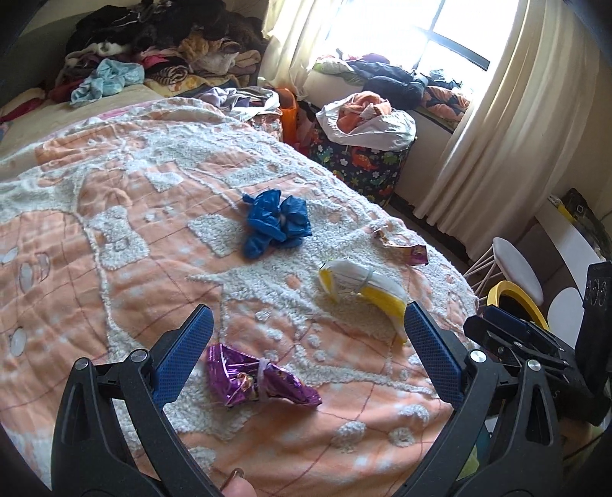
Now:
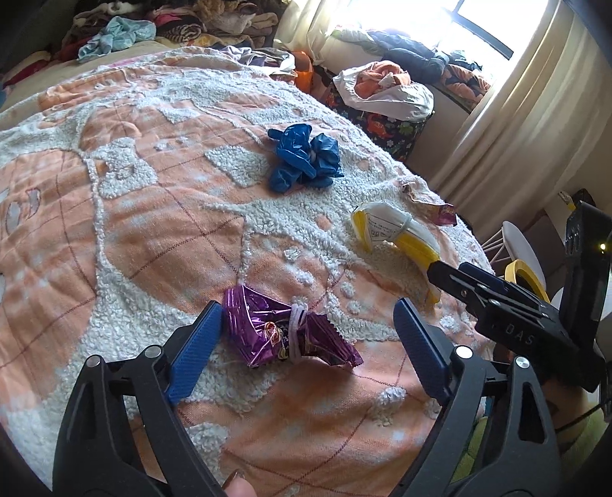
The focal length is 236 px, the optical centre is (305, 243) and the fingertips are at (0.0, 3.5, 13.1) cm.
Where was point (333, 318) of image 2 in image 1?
[300, 366]
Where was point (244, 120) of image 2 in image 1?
[222, 183]
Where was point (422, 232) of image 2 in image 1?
[384, 282]
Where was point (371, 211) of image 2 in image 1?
[335, 269]
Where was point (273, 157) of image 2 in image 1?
[246, 225]
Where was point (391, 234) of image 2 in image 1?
[355, 287]
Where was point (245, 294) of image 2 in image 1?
[223, 351]
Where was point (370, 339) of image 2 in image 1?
[335, 381]
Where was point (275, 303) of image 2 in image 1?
[247, 357]
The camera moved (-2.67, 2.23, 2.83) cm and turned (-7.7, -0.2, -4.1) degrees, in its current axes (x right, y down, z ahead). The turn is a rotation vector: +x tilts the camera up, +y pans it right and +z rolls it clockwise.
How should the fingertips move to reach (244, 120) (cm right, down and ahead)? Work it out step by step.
Same point in image 1: (222, 183)
Lens distortion: too large to triangulate
Estimated depth ≈ 23.8 cm
Right of the camera ≈ -7.0 cm
Down from the camera ≈ -14.2 cm
From the fingertips = (right, down, depth) - fingertips = (-7.0, -14.2, 23.8) - (0.0, 3.5, 13.1) = (-7.0, -17.7, 10.7) cm
Between the fingers? no
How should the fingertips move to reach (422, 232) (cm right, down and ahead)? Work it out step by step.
Same point in image 1: (384, 282)
Lens distortion: too large to triangulate
Estimated depth ≈ 18.1 cm
Right of the camera ≈ 9.8 cm
Down from the camera ≈ -1.0 cm
From the fingertips = (right, down, depth) - fingertips = (9.8, -1.0, 18.1) - (0.0, 3.5, 13.1) = (9.8, -4.5, 5.0) cm
Between the fingers? no
